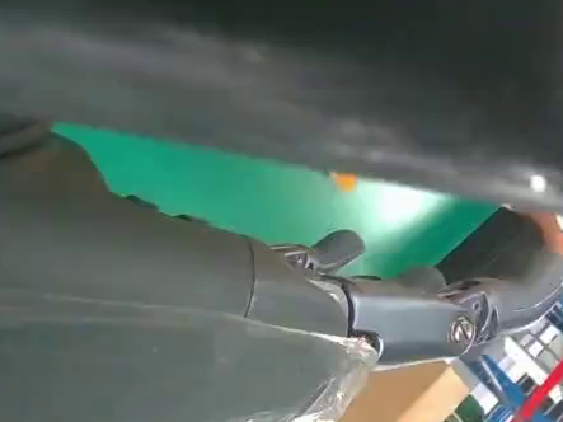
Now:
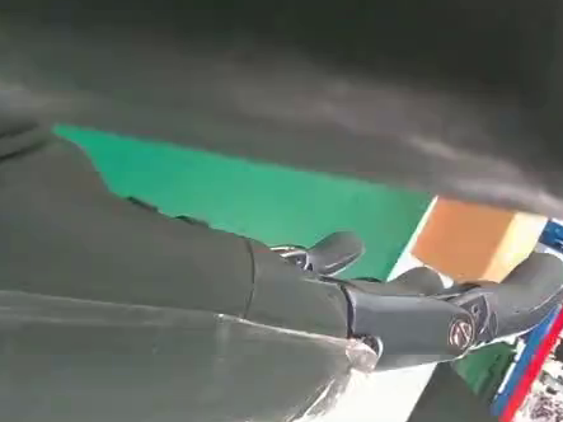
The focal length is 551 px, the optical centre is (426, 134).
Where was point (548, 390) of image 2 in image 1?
out of view
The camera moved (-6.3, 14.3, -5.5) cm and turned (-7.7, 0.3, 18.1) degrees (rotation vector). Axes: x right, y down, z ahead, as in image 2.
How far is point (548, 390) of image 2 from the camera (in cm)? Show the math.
Same point in image 1: out of view, so can't triangulate
Estimated depth ≈ 337.2 cm
